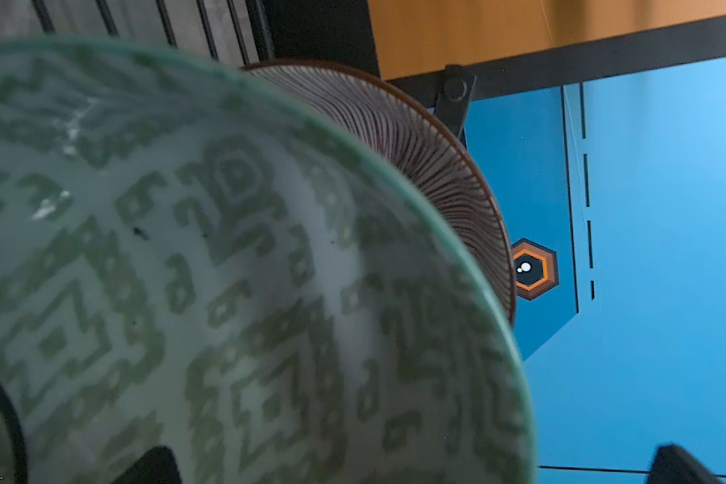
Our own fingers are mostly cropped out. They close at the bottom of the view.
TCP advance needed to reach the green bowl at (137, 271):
2.6 centimetres
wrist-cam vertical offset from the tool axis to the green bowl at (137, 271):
up by 2.8 centimetres
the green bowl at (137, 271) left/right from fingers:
left by 6.2 centimetres
